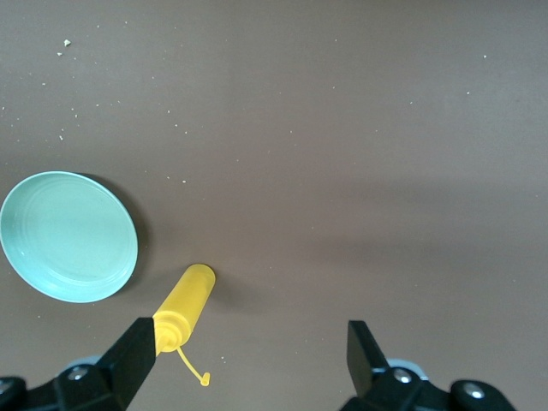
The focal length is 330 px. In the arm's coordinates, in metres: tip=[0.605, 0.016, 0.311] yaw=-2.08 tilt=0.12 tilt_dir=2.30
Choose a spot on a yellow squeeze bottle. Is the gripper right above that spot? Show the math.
Yellow squeeze bottle: at (185, 306)
Going straight down, the gripper lands at: (274, 199)
Gap right in the image ≈ -0.105 m
Gap up in the image ≈ -0.107 m
Image right, in the arm's axes = (cos(yaw), sin(yaw)) = (cos(-2.08), sin(-2.08)) = (-0.487, -0.873)
Image up, in the arm's axes = (-sin(yaw), cos(yaw)) = (0.873, -0.487)
Move = gap right × image right + gap up × image up = -0.105 × (-0.487, -0.873) + (-0.107) × (0.873, -0.487) = (-0.042, 0.144) m
Target = tip + move = (0.605, 0.016) + (-0.042, 0.144) = (0.563, 0.160) m
Length of the move = √((-0.042)² + 0.144²) = 0.150 m
Lined up (within 0.02 m)? 0.150 ≥ 0.02, so no
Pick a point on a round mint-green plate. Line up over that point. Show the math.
Round mint-green plate: at (69, 235)
Going straight down, the gripper lands at: (274, 199)
Gap right in the image ≈ -0.305 m
Gap up in the image ≈ -0.052 m
Image right, in the arm's axes = (cos(yaw), sin(yaw)) = (cos(-2.08), sin(-2.08)) = (-0.487, -0.873)
Image up, in the arm's axes = (-sin(yaw), cos(yaw)) = (0.873, -0.487)
Move = gap right × image right + gap up × image up = -0.305 × (-0.487, -0.873) + (-0.052) × (0.873, -0.487) = (0.103, 0.292) m
Target = tip + move = (0.605, 0.016) + (0.103, 0.292) = (0.708, 0.308) m
Length of the move = √(0.103² + 0.292²) = 0.310 m
Lined up before the move (within 0.02 m)? 0.310 ≥ 0.02, so no
